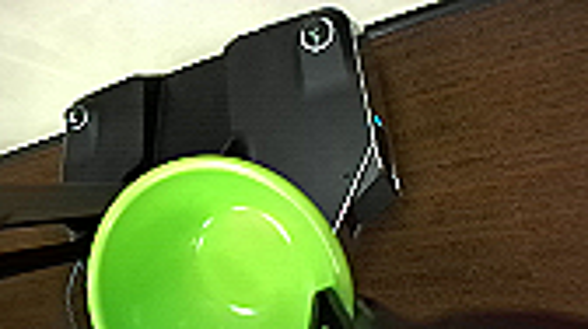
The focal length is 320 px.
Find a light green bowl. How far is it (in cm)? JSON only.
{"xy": [218, 253], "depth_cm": 17.8}
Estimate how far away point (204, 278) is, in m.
0.175
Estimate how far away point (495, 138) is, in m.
0.639
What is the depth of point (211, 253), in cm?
17.9
